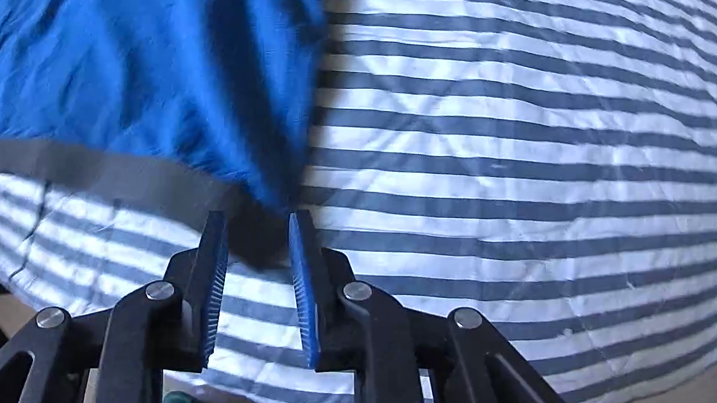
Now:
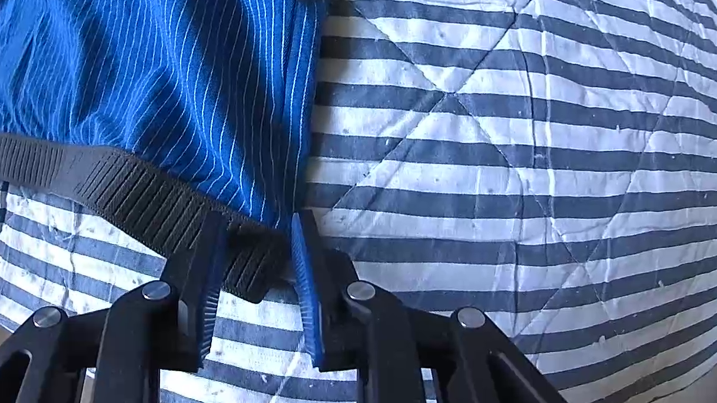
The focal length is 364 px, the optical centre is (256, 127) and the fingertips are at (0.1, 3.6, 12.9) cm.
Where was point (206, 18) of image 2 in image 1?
[228, 52]
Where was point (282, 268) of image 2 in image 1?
[280, 254]
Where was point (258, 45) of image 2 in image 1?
[268, 76]
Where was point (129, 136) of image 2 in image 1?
[167, 147]
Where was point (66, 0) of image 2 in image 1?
[111, 31]
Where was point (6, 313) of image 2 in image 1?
[39, 294]
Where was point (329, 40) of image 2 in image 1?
[324, 74]
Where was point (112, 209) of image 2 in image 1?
[146, 204]
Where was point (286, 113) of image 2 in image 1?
[288, 131]
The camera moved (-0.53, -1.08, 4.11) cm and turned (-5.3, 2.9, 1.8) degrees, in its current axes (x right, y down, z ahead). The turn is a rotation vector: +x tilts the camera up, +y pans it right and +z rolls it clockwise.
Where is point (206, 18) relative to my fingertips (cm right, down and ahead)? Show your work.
In image 1: (228, 52)
Lens distortion: small
With the camera's turn undone = (228, 52) rotated by (5.3, -2.9, -1.8) degrees = (206, 17)
Disparity in y = 17 − 18 = -1 px, too small to triangulate
Estimated depth ≈ 15.0 cm
Right of the camera ≈ -2.1 cm
Down from the camera ≈ -4.7 cm
From the fingertips = (right, down, depth) − fingertips = (-2.1, -4.7, 15.0) − (0.1, 3.6, 12.9) = (-2.2, -8.3, 2.1) cm
Between the fingers? no
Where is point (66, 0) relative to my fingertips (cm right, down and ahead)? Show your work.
In image 1: (111, 31)
Lens distortion: too large to triangulate
Estimated depth ≈ 18.9 cm
Right of the camera ≈ -11.5 cm
Down from the camera ≈ -7.7 cm
From the fingertips = (right, down, depth) − fingertips = (-11.5, -7.7, 18.9) − (0.1, 3.6, 12.9) = (-11.6, -11.3, 6.0) cm
Between the fingers? no
